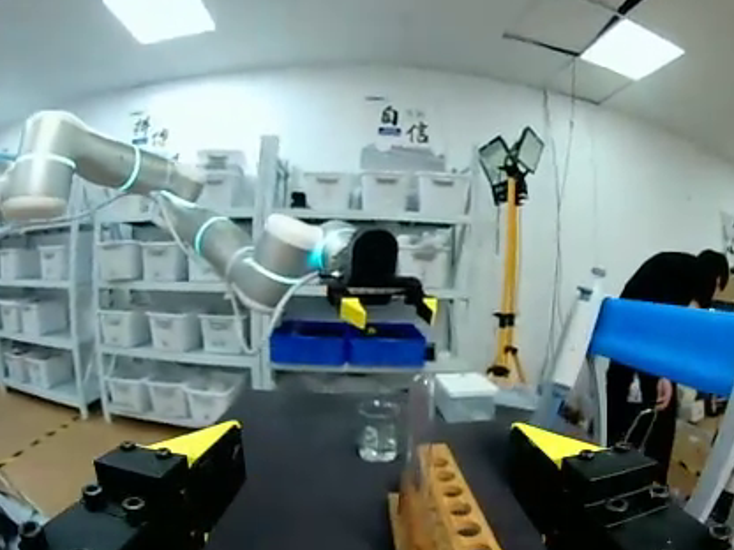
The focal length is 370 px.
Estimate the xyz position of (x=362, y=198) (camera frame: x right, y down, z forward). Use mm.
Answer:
(-27, -444, 2125)

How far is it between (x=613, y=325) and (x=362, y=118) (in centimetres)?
249.7

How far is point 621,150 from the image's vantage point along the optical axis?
8.542ft

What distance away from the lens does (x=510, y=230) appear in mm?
1945

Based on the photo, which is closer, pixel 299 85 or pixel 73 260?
pixel 73 260

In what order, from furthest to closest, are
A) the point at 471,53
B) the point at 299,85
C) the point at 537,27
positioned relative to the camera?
the point at 299,85 > the point at 471,53 > the point at 537,27

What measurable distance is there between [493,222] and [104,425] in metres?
3.038

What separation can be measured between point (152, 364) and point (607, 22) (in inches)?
147.90

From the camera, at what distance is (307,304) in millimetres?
2552

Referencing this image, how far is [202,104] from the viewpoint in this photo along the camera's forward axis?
8.175 feet

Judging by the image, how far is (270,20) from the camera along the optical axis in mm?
1951

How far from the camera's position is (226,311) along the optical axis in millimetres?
2428

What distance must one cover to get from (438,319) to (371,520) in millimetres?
2228

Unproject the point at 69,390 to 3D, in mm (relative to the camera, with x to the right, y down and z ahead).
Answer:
(-2257, 822, 2041)

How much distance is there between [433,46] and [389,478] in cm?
263.8

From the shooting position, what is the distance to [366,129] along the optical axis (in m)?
2.525

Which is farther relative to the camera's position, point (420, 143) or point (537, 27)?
point (420, 143)

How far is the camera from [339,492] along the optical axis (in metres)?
0.424

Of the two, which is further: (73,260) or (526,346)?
(526,346)

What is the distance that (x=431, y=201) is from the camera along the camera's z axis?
2.038 metres

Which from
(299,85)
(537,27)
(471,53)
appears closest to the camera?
(537,27)

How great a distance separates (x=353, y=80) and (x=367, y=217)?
1.262 meters

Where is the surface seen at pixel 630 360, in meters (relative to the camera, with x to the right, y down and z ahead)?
(0.266, 0.083, 0.300)
